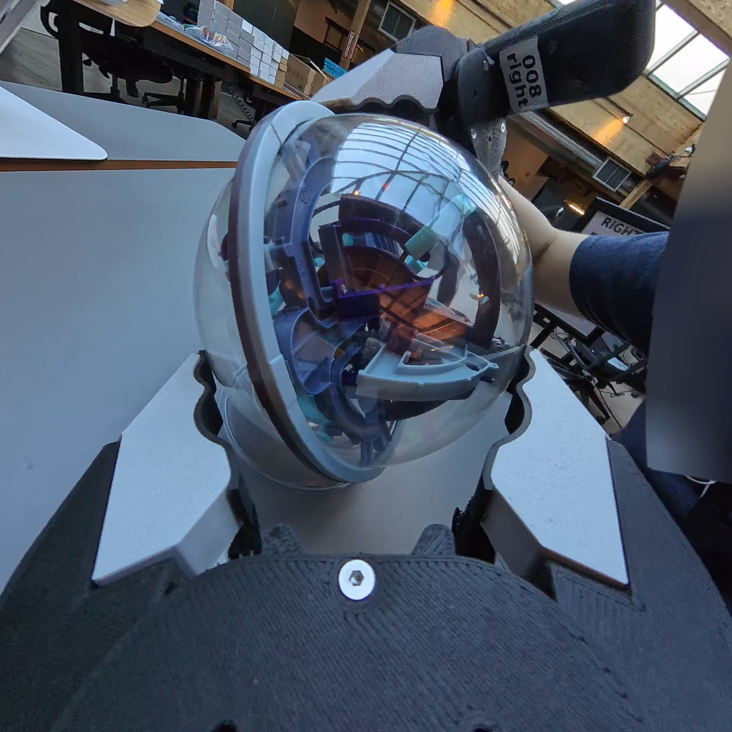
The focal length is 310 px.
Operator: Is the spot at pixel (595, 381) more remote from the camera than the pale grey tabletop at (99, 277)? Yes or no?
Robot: yes
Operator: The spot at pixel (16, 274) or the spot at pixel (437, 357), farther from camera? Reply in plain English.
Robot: Out of the spot at pixel (16, 274) and the spot at pixel (437, 357), the one further from the camera is the spot at pixel (16, 274).
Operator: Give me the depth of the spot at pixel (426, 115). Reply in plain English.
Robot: From the viewpoint of this photo, the spot at pixel (426, 115) is 19.0 cm away.
